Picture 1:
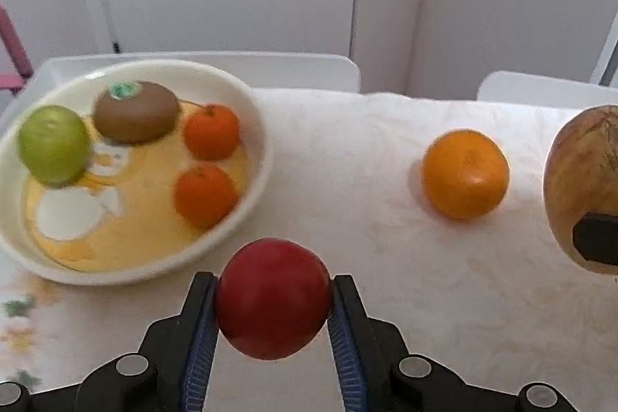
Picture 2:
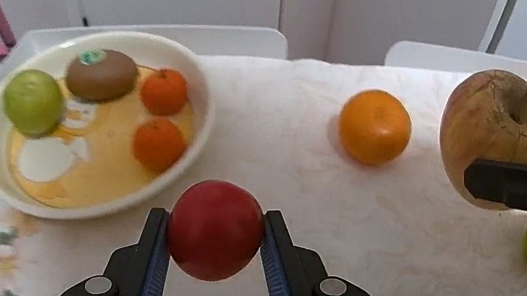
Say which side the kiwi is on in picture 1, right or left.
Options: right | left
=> left
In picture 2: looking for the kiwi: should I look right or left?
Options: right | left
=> left
